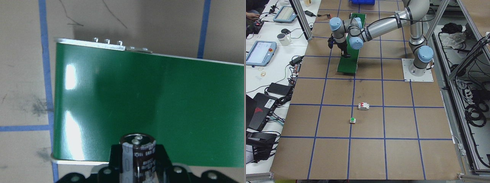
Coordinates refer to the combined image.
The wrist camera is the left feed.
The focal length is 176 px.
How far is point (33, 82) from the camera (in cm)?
27.7
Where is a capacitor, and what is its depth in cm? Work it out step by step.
Pixel: (138, 154)
Endpoints: (121, 158), (155, 158)
Size in the image = 155 − 121 = 34 px
Physical size ≈ 2.7 cm
Distance from the camera = focal length × physical size ÷ size in the image = 176 × 2.7 ÷ 34 = 14.0 cm
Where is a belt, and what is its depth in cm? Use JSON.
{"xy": [152, 95], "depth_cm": 22.4}
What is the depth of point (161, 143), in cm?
24.0
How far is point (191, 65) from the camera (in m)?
0.219
